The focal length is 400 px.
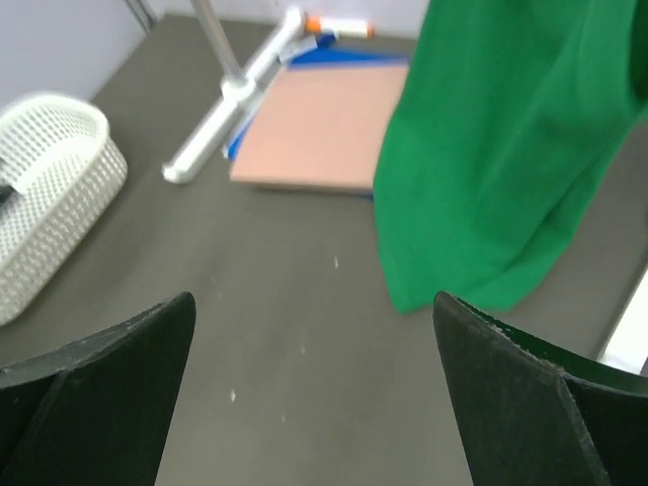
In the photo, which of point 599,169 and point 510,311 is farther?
point 510,311

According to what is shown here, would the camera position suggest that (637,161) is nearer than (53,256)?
Yes

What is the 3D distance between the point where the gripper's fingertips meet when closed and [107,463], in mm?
81

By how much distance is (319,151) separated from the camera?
0.51 meters

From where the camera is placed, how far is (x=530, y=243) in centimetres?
35.9

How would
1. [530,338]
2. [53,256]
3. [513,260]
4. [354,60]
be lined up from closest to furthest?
[530,338] → [513,260] → [53,256] → [354,60]

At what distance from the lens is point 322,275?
468 millimetres

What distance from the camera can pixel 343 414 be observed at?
1.293ft

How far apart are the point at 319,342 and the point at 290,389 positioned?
0.187 feet

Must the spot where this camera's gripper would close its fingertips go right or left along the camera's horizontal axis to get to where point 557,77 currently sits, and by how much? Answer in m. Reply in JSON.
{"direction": "right", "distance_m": 0.130}

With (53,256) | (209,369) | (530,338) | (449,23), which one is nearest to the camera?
(530,338)

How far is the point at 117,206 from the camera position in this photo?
592 millimetres

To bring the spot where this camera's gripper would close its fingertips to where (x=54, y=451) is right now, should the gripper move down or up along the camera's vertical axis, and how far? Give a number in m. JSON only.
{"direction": "down", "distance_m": 0.017}

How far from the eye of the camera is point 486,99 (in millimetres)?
329

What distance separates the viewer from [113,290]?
20.63 inches

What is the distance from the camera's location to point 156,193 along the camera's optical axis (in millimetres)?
587

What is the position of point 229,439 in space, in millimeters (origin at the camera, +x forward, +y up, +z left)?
(407, -200, 98)

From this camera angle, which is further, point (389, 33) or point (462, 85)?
point (389, 33)

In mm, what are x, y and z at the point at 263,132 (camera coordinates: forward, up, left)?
(544, 157, 83)

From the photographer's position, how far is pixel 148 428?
0.11 meters

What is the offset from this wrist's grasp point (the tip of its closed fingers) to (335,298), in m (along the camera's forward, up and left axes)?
(0.303, -0.039, -0.017)

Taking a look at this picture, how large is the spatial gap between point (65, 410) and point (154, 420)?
43 mm

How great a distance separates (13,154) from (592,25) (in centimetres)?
77.2

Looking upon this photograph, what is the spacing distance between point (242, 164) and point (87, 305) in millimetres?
278

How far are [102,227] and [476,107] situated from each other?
524 millimetres

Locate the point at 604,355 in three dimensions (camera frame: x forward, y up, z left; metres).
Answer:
(0.350, -0.098, -0.251)

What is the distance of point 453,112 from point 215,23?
346 mm
